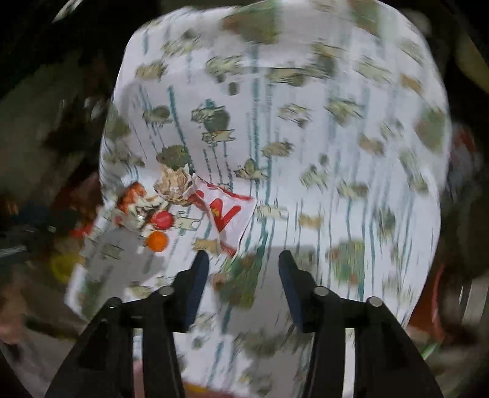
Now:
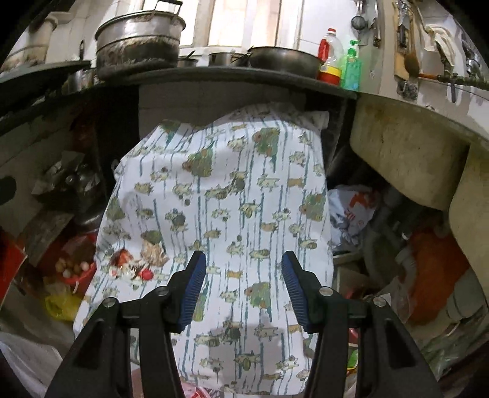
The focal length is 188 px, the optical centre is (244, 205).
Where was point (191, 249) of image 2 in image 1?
[239, 175]
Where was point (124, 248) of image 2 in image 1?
[137, 181]
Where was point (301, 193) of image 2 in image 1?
[418, 102]
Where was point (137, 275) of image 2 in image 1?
[147, 221]
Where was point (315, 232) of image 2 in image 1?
[427, 168]
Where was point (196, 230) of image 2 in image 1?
[249, 140]
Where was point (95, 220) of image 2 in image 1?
hidden
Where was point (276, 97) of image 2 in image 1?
out of view
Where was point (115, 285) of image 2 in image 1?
[117, 240]
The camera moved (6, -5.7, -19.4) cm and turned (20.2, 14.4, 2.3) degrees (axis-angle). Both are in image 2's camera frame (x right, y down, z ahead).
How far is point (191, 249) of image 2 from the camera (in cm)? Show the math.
In image 1: (239, 175)
Lens distortion: small
With the camera's turn undone = (239, 175) rotated by (-20.2, -14.4, -2.3) degrees = (190, 244)
Shift in y = 244 - 249 = -5 px, too small to triangulate
Estimated depth ~ 46.6 cm
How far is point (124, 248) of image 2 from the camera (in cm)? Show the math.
In image 1: (137, 181)
Lens distortion: too large to triangulate
Estimated depth ~ 45.7 cm
